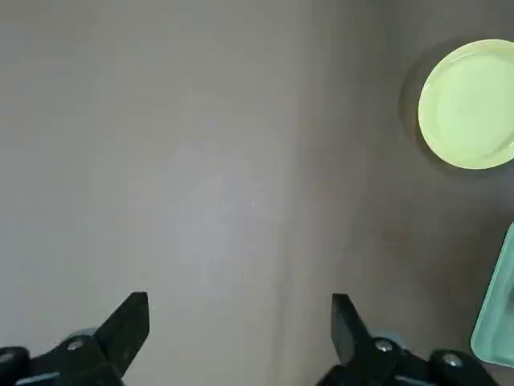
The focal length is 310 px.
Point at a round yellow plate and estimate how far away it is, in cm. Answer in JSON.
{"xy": [467, 100], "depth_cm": 47.0}
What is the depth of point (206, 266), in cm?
54.7
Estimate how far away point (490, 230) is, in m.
0.51
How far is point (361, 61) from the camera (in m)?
0.47
